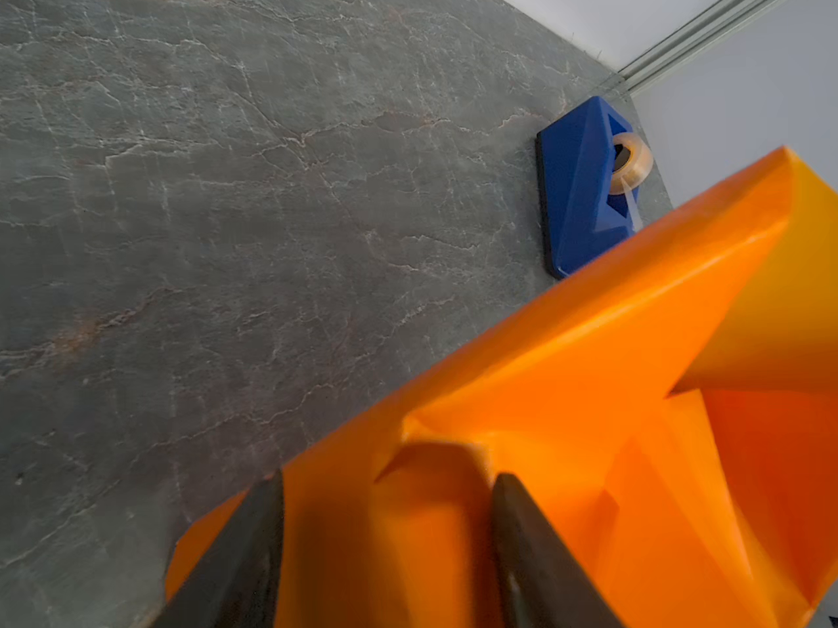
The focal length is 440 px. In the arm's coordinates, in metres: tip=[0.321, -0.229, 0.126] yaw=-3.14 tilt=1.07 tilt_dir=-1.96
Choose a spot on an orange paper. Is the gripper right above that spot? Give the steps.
Orange paper: at (667, 470)
Spot straight below the gripper: (371, 510)
Offset right in the picture: about 0.083 m
Offset up in the picture: about 0.009 m
Picture right, in the arm's axes = (cos(yaw), sin(yaw)) = (cos(-3.14), sin(-3.14)) = (-1.000, -0.002)
Picture up, in the arm's axes = (-sin(yaw), cos(yaw)) = (0.002, -1.000)
Move = offset right * picture right + offset up * picture up = 0.083 * (-1.000, -0.002) + 0.009 * (0.002, -1.000) = (-0.083, -0.009) m
Goal = tip + move = (0.321, -0.229) + (-0.083, -0.009) = (0.238, -0.238) m
Distance to move = sqrt((-0.083)^2 + (-0.009)^2) = 0.083 m
Lined up (within 0.02 m)? 0.083 >= 0.02, so no
